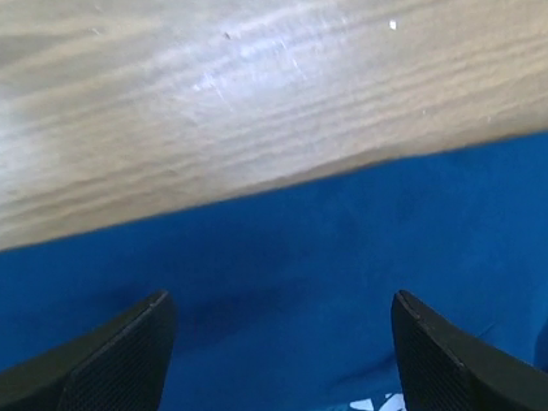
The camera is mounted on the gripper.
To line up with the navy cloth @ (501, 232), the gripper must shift right.
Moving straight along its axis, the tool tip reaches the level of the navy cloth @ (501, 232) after 5.4cm.
